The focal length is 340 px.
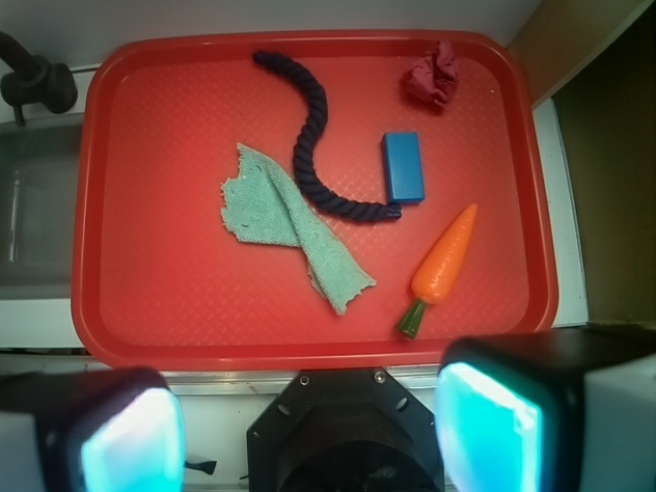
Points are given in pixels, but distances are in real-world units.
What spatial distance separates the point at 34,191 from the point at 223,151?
183mm

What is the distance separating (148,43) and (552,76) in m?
0.37

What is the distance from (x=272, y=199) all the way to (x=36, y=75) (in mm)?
242

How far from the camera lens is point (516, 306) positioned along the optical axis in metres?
0.30

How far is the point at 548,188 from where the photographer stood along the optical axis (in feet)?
1.04

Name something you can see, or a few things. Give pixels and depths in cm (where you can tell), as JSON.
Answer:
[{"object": "toy carrot", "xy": [443, 265], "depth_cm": 28.6}, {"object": "red paper", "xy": [432, 76], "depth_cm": 29.2}, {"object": "red tray", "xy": [163, 309], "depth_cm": 28.0}, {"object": "teal cloth", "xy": [289, 220], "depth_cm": 29.2}, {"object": "dark blue rope", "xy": [310, 132]}, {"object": "blue block", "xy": [404, 166], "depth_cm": 29.5}]

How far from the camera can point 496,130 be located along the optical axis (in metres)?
0.32

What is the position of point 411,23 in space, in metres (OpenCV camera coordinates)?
(0.080, -0.211, 0.319)

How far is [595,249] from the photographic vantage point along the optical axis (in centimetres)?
29.8

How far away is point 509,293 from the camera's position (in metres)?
0.30

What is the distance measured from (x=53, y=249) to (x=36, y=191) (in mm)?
59

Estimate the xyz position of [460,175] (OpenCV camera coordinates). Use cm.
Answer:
(11.9, -6.3, 31.1)

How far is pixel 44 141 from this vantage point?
29.6 cm

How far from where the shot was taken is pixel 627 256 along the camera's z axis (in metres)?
0.27

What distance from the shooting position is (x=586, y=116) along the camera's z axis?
294 mm
